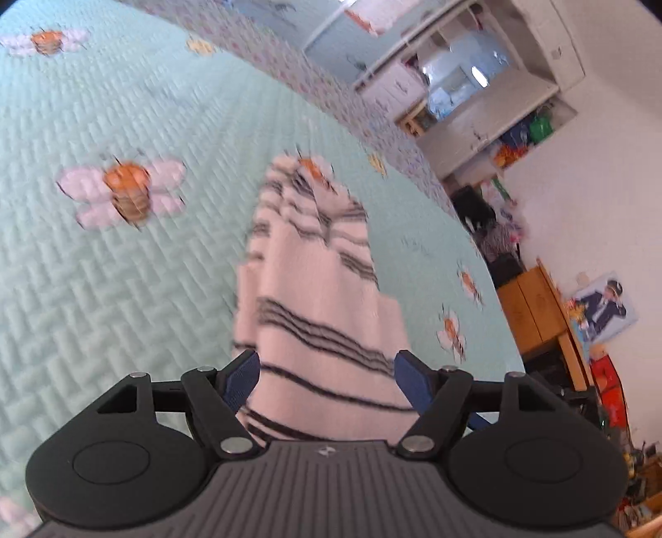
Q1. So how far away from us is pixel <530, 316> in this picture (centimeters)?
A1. Roughly 132.8 cm.

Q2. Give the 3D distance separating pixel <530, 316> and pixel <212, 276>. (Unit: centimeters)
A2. Close to 158.5 cm.

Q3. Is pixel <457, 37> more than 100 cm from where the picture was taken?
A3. yes

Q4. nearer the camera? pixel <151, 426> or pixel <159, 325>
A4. Pixel <151, 426>, it seems.

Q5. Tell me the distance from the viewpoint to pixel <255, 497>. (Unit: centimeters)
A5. Roughly 4.5 cm.

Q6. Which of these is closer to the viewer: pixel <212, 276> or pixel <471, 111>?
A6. Pixel <212, 276> is nearer the lens.

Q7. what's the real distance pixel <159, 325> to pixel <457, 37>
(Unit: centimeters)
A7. Straight line: 323.4 cm.

